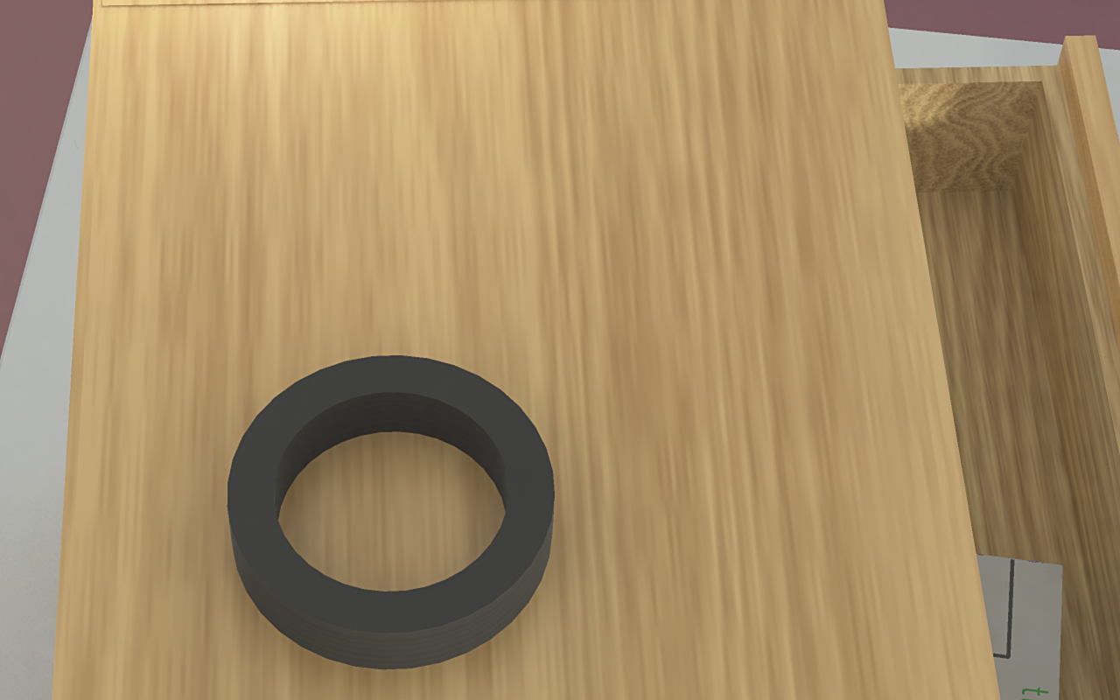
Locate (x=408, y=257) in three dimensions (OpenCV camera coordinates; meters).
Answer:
(-0.054, -0.033, 0.950)

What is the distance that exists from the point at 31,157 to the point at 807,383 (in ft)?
5.05

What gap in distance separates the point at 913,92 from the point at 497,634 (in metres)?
0.31

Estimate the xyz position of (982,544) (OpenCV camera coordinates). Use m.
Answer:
(0.159, 0.073, 1.010)

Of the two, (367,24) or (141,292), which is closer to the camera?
(141,292)

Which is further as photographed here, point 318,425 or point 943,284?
point 943,284

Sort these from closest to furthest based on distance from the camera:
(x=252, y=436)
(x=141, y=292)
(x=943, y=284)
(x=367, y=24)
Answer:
1. (x=252, y=436)
2. (x=141, y=292)
3. (x=367, y=24)
4. (x=943, y=284)

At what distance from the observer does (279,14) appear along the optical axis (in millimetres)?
1014

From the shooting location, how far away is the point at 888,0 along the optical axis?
8.176 ft

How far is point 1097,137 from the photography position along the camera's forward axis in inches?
39.99

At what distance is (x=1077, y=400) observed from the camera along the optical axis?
101.0cm

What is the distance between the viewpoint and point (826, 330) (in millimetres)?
938

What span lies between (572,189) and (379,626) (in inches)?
8.11

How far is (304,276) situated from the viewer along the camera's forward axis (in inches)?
37.16

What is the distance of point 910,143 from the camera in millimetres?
1080

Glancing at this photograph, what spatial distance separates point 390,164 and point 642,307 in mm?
110

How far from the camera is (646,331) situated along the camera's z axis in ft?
3.07

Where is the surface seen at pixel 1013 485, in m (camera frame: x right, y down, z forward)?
(0.174, 0.052, 1.026)

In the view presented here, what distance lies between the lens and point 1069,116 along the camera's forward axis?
1.04m

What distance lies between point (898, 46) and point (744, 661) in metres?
0.67

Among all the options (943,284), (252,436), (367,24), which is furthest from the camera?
(943,284)

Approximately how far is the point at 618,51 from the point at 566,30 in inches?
0.86
